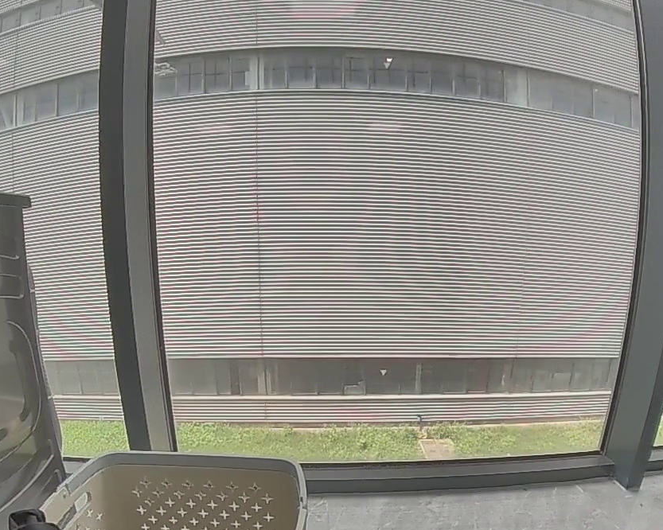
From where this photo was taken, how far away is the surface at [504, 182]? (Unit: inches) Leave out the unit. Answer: 43.9
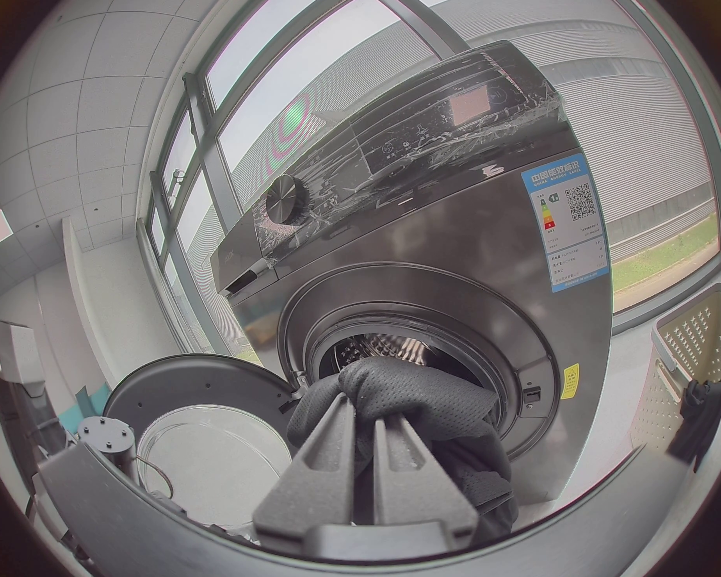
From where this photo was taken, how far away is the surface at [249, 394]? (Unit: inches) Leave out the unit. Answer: 12.0
